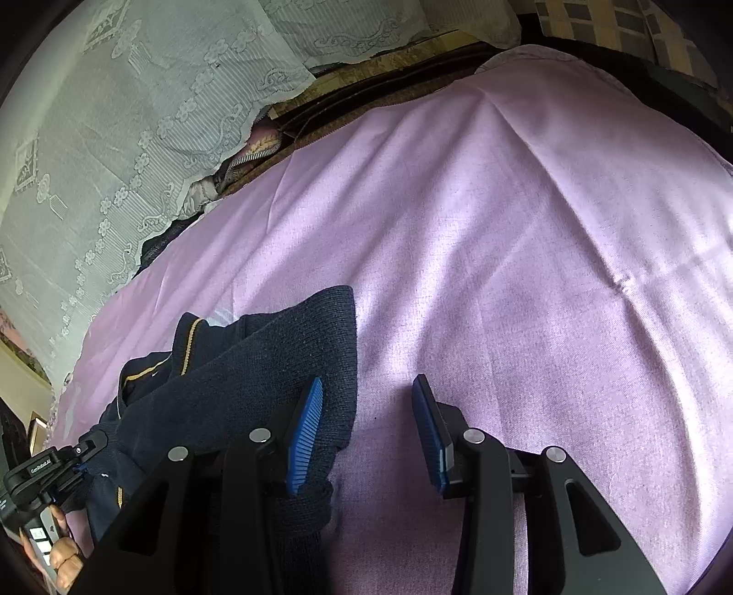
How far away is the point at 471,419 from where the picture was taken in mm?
94

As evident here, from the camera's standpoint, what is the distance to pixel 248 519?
0.046 metres

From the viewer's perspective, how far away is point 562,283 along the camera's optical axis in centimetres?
10.5

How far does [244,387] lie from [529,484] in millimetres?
137

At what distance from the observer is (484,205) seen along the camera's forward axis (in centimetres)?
15.3

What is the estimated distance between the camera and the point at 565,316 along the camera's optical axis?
0.096 meters

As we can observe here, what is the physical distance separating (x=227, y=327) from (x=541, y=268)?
0.665 feet

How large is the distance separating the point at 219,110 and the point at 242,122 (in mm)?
54

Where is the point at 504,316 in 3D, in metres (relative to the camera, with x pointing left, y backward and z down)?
(-0.059, -0.111, 0.002)

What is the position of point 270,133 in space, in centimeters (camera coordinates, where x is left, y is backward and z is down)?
(19.3, -44.6, -34.7)

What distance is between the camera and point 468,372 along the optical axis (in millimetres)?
105

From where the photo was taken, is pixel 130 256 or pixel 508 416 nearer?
pixel 508 416

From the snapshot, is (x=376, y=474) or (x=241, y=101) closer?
(x=376, y=474)

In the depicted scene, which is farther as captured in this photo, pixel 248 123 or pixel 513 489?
pixel 248 123

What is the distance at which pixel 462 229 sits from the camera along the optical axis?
0.151m

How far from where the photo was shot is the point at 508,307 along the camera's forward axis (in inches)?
4.43

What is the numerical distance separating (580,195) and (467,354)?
0.404 ft

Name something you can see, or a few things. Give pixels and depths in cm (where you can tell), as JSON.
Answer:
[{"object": "sweater", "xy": [257, 375], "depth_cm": 13.6}, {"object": "white lace curtain", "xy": [114, 137]}, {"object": "zipper", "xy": [247, 160], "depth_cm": 44.7}, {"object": "sheet", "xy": [504, 252], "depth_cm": 13.1}]
